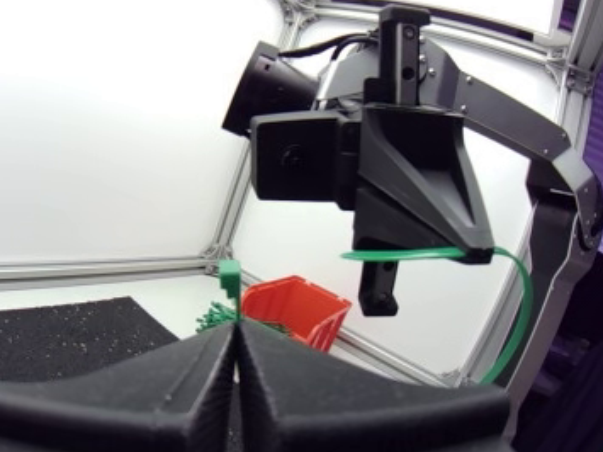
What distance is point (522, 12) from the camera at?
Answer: around 59.5 cm
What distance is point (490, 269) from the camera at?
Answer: around 74.9 cm
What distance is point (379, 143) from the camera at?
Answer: around 15.3 cm
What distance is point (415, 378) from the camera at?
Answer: around 78.5 cm
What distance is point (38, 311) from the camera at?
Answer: around 48.6 cm
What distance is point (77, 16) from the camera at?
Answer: around 49.4 cm
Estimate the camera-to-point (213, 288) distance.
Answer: around 92.4 cm
